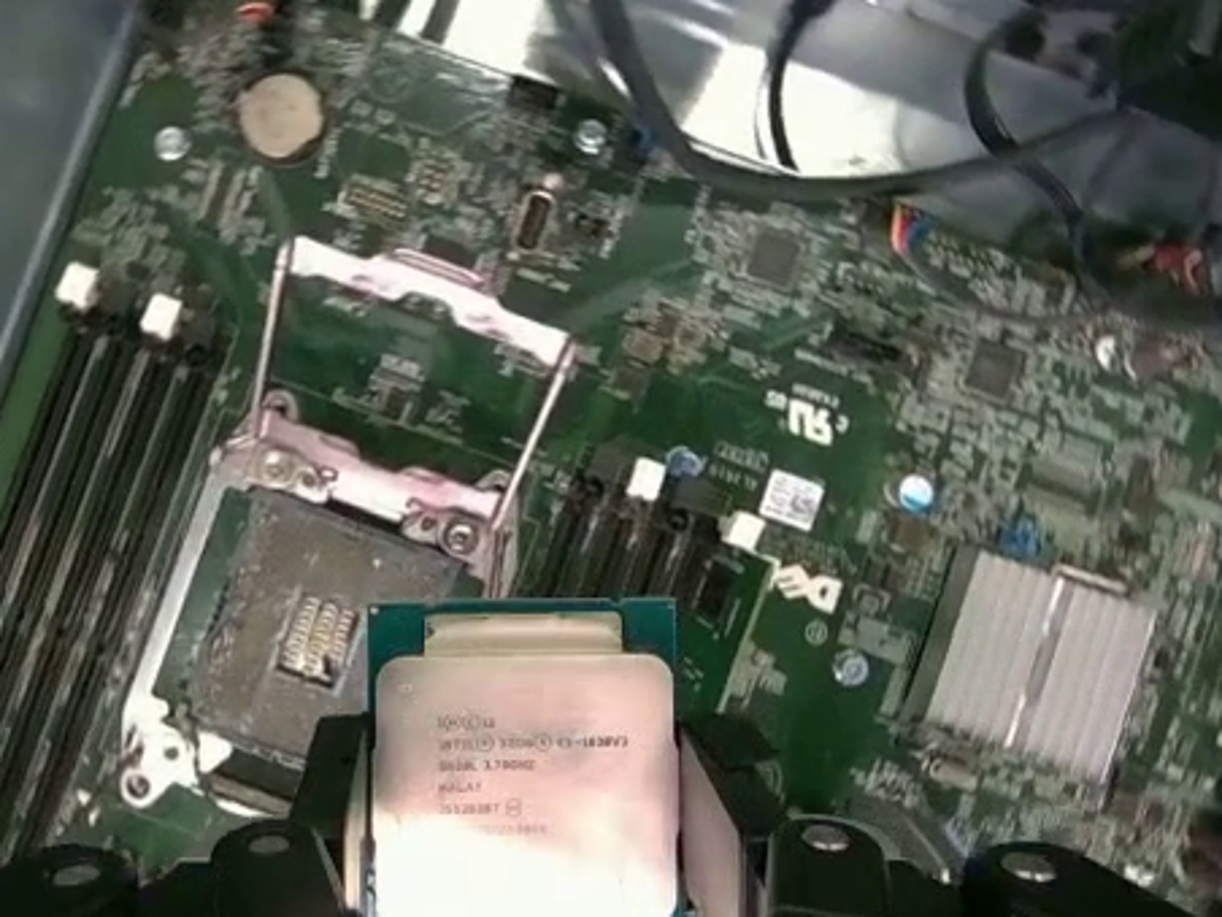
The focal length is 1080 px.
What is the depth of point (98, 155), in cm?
26.0
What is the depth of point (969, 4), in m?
0.276
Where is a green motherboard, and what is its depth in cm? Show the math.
Location: (796, 444)
Opposite edges: (2, 411), (1197, 810)
Span in pixels = sqrt((1197 - 2)^2 + (810 - 411)^2) = 1260 px
Real span ≈ 29.9 cm
Depth = focal length * real span / span in pixels = 1080 * 29.9 / 1260 = 25.6 cm
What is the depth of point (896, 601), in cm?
25.4
